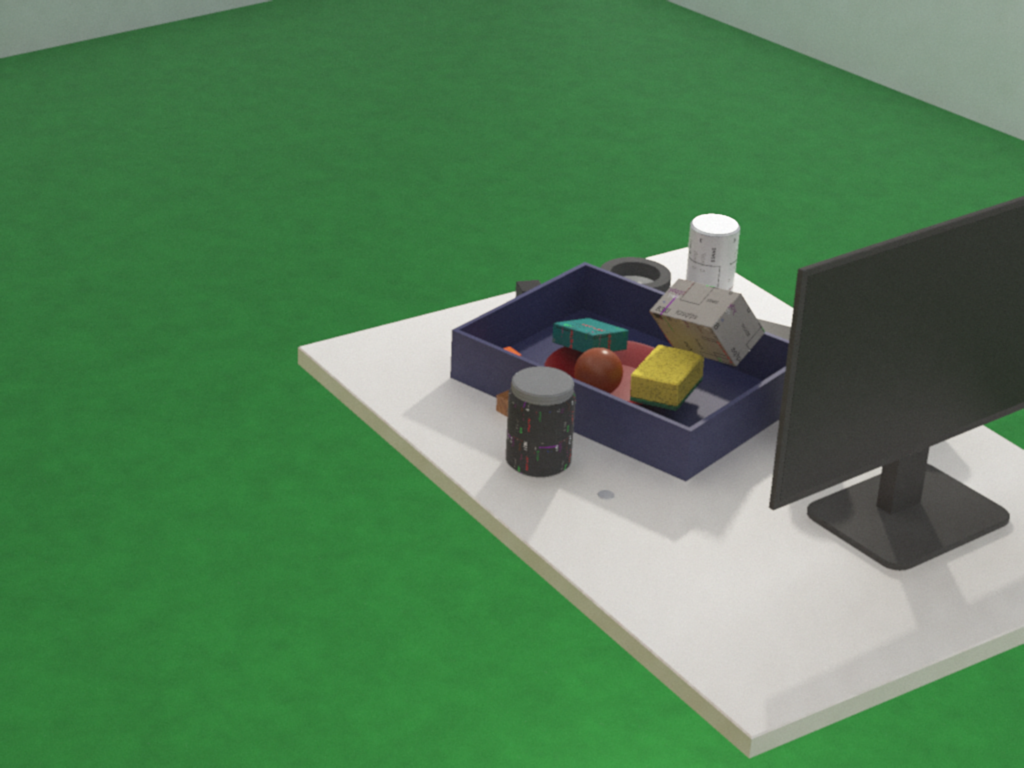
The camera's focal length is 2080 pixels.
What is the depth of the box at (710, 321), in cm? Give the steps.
Real size ≈ 15.4 cm
Endpoints: (654, 305), (761, 336)
Apparent size = √((761 − 654)² + (336 − 305)²) = 111 px
Depth = focal length × real size / apparent size = 2080 × 15.4 / 111 = 288.6 cm
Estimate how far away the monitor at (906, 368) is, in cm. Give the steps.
Real size ≈ 41.9 cm
Endpoints: (882, 565), (924, 228)
Apparent size = √((924 − 882)² + (565 − 228)²) = 340 px
Depth = focal length × real size / apparent size = 2080 × 41.9 / 340 = 256.3 cm
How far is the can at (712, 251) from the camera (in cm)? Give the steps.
Real size ≈ 7.1 cm
Endpoints: (688, 249), (736, 254)
Apparent size = √((736 − 688)² + (254 − 249)²) = 48 px
Depth = focal length × real size / apparent size = 2080 × 7.1 / 48 = 307.7 cm
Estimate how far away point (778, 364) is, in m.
2.882
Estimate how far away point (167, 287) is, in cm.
487.7
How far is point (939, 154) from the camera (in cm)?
581.1
